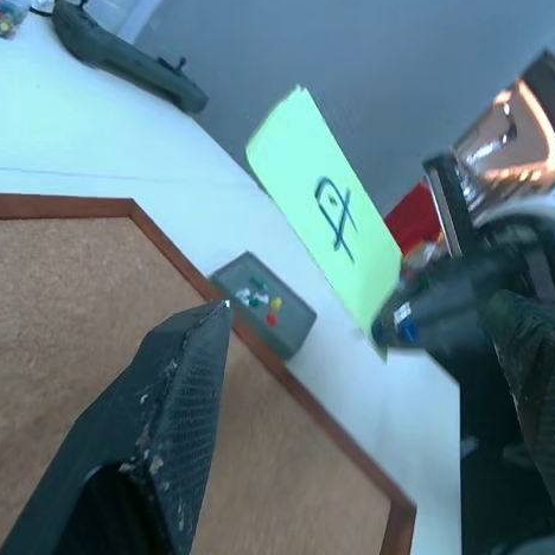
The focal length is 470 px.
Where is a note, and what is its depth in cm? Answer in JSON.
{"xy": [325, 217], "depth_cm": 14.5}
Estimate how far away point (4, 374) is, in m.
0.174
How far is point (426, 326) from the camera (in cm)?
14.5
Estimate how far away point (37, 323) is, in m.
0.202
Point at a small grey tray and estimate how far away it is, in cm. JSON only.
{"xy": [263, 308], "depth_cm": 37.1}
